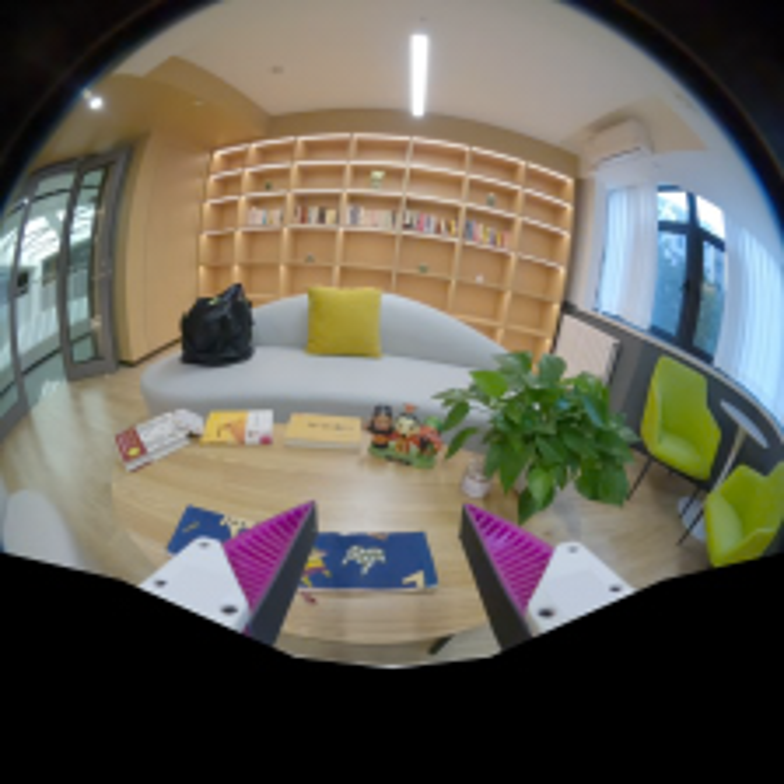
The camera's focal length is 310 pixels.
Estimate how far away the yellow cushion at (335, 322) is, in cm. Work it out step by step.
Physical size ~ 37.6 cm
Opposite edges: (309, 322), (379, 322)
Apparent size = 379 - 309 = 70 px
Distance = focal length * physical size / apparent size = 310 * 37.6 / 70 = 166.5 cm
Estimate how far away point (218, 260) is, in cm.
283.7
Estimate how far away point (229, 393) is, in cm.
109.1
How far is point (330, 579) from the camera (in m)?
0.435
